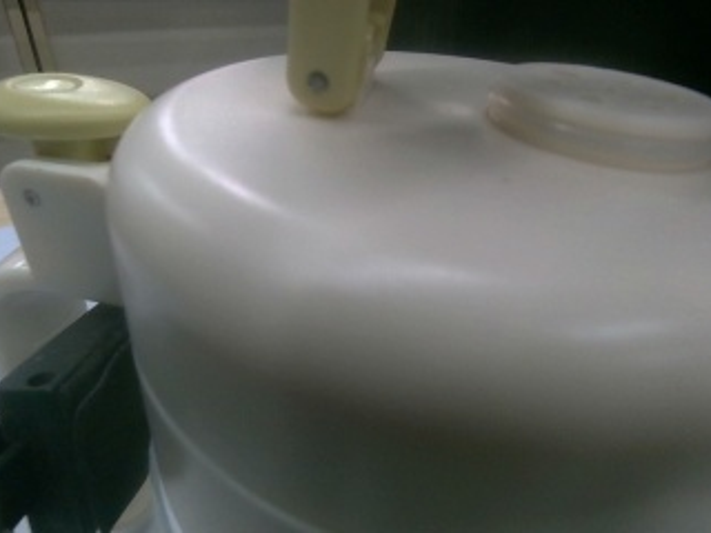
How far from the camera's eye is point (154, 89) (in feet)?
4.165

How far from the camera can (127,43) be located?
1193 mm

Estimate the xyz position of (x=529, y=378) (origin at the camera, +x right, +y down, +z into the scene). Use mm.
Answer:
(13, 8, 35)

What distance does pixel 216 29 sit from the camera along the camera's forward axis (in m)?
1.280

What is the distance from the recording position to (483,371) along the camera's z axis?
35 millimetres

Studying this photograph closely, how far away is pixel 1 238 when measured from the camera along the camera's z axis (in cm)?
21.4

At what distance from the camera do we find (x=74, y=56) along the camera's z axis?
1.142 meters

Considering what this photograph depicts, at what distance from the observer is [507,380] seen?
0.114ft

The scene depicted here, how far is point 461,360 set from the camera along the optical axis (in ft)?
0.115

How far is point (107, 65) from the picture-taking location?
119.1 cm
